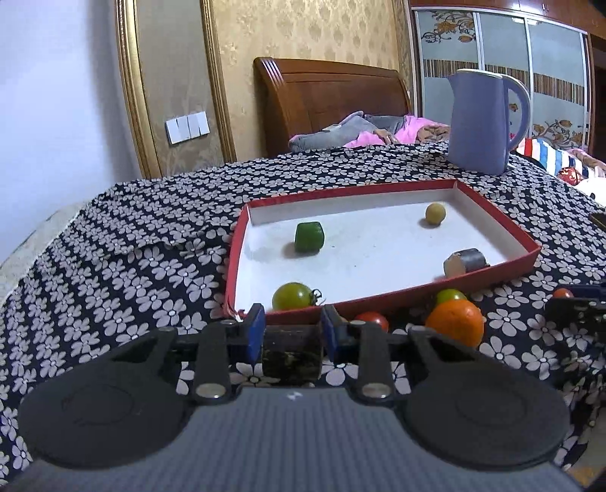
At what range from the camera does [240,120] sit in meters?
1.142

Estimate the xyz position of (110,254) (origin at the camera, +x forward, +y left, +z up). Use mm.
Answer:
(352, 270, -19)

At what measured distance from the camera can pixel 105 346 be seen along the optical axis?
20.5 centimetres

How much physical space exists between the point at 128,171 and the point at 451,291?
1.019m

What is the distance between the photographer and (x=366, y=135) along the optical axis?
42.22 inches

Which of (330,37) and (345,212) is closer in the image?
(345,212)

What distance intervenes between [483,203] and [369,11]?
7.748ft

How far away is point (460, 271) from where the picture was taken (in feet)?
0.731

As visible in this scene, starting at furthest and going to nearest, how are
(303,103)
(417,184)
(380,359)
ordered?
1. (303,103)
2. (417,184)
3. (380,359)

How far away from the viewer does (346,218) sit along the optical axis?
0.362 m

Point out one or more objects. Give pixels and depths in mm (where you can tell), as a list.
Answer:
- small red tomato [374, 318]
- green tomato [292, 296]: 216 mm
- flowered cloth [132, 246]
- yellow round fruit [435, 214]: 319 mm
- red-walled tray [492, 279]: 216 mm
- blue kettle [484, 121]: 461 mm

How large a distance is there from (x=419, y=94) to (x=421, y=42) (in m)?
0.761

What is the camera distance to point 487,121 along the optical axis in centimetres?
45.8

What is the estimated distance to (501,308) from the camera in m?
0.202

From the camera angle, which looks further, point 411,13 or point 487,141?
point 411,13

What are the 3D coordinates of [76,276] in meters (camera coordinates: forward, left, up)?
(0.310, 0.307, -0.049)

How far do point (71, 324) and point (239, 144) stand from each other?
1072 mm

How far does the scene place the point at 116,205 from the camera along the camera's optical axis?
0.528m
